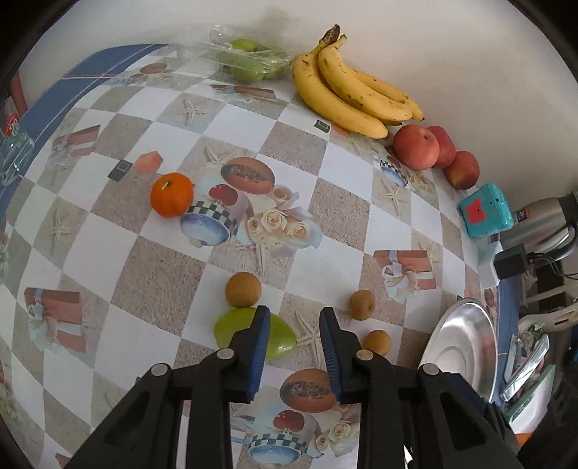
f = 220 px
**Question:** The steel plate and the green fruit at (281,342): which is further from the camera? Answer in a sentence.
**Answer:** Of the steel plate and the green fruit at (281,342), the one farther from the camera is the steel plate.

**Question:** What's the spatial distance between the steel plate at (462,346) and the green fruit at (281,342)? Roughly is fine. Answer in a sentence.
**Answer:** The actual distance between the steel plate at (462,346) and the green fruit at (281,342) is close to 0.27 m.

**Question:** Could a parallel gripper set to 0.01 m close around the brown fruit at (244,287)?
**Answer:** No.

